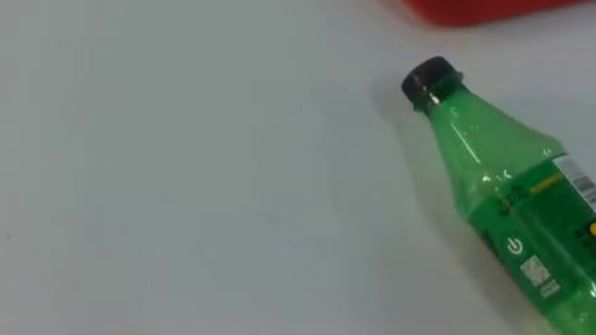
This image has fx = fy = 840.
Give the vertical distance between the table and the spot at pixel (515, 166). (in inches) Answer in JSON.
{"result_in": 2.1}
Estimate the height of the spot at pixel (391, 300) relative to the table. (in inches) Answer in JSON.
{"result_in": 0.0}
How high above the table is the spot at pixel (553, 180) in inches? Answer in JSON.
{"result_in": 2.4}
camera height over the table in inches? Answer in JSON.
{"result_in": 16.1}
